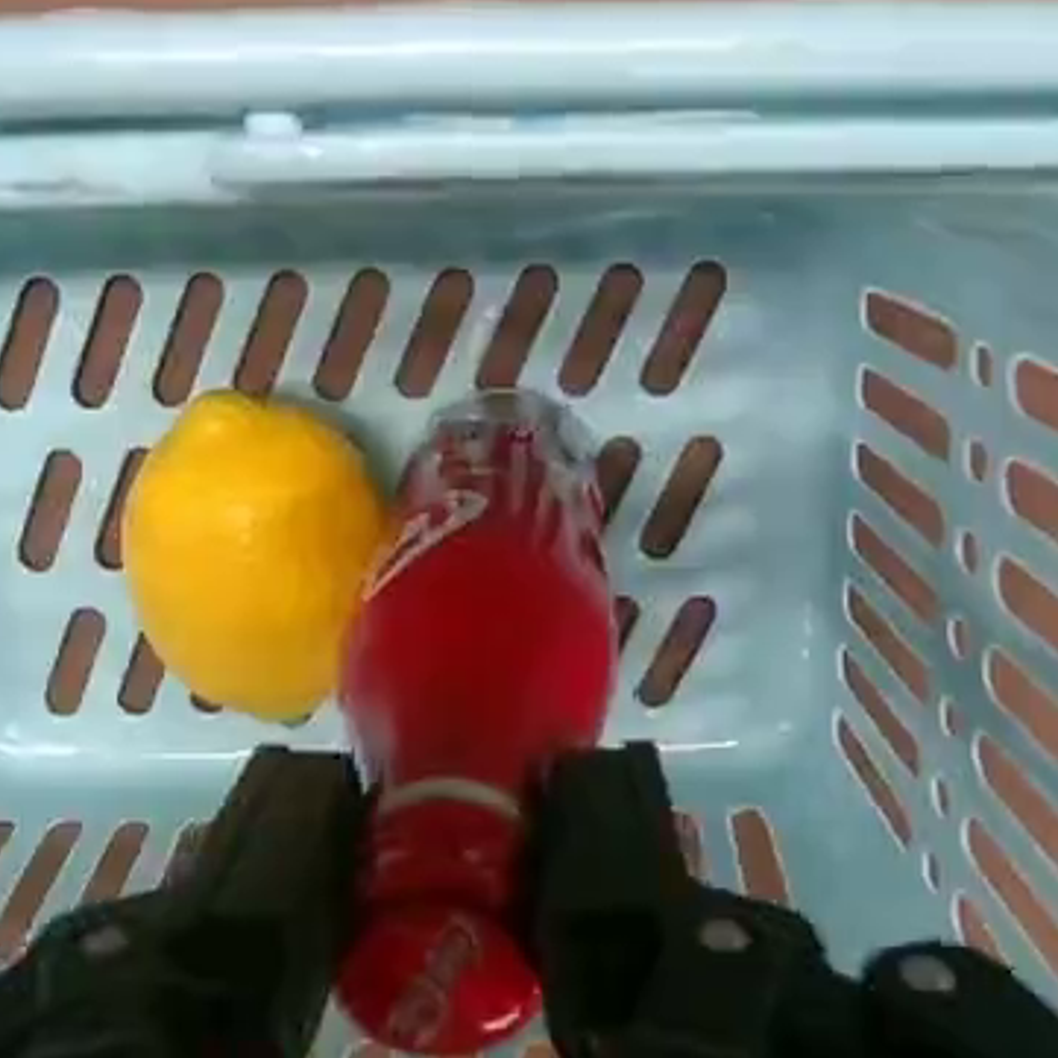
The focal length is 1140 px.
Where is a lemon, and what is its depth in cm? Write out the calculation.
Pixel: (256, 555)
Edges: (194, 697), (295, 410)
Size in the image = sqrt((295 - 194)**2 + (697 - 410)**2) = 304 px
Physical size ~ 7.6 cm
Depth = focal length * physical size / size in the image = 1140 * 7.6 / 304 = 28.5 cm
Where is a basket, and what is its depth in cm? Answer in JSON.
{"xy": [751, 48], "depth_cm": 11.0}
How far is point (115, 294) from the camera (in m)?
0.297
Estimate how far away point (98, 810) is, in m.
0.324
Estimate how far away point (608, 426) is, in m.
0.305
